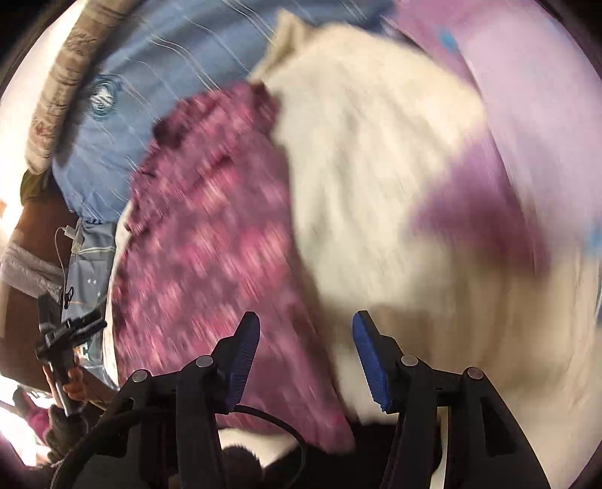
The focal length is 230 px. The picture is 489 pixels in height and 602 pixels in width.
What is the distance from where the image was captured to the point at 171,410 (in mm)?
57

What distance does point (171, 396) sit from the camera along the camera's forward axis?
0.193ft

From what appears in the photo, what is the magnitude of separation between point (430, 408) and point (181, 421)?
72 millimetres

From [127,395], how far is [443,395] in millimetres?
110

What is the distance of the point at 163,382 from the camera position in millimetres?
63

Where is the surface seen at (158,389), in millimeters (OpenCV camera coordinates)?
(-50, 47, 59)

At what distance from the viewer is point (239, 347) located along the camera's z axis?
0.290ft

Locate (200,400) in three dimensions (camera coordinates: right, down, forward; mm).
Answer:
(-30, 45, 55)

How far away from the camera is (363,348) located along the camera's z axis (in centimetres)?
9.4

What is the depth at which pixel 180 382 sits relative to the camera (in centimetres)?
6.1

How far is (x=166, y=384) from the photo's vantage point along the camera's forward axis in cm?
6.3

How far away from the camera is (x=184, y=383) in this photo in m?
0.061

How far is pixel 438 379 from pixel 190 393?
0.086 m

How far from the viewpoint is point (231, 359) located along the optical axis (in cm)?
7.9

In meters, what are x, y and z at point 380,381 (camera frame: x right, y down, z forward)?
(0.029, 0.046, 0.071)
